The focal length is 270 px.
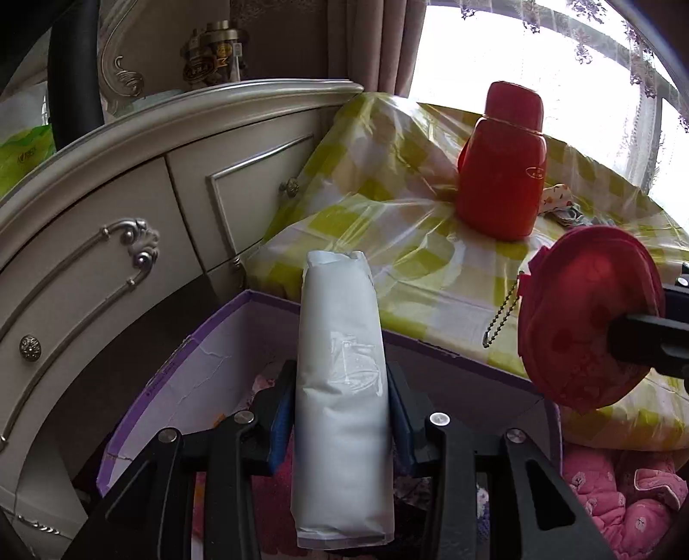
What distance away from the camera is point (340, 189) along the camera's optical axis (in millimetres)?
337

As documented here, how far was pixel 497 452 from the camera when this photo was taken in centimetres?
6.2

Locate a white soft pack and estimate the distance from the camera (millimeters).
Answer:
(339, 379), 94 millimeters

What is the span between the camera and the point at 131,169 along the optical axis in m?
0.164

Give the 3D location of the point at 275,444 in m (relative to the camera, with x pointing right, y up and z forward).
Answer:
(-0.020, -0.046, 0.072)

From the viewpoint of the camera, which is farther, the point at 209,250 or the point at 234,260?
the point at 234,260

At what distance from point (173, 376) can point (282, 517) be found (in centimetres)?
15.0

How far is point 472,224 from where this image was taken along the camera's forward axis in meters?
0.343

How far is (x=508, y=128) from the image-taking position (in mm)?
238

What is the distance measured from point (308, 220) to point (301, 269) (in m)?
0.072

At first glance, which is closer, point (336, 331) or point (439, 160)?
point (336, 331)

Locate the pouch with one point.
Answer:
[590,314]

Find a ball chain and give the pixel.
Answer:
(501, 314)

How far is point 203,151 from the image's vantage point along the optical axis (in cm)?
21.5

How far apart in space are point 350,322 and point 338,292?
0.64 inches

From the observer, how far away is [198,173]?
224 millimetres

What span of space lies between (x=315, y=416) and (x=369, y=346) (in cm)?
3.6

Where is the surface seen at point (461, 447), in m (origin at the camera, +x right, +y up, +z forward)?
(0.036, -0.044, 0.063)

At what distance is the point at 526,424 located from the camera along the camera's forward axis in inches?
6.87

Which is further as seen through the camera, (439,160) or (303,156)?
(439,160)

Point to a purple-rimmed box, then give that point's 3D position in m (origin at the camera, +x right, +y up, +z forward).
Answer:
[181, 357], at (-0.140, -0.054, 0.199)
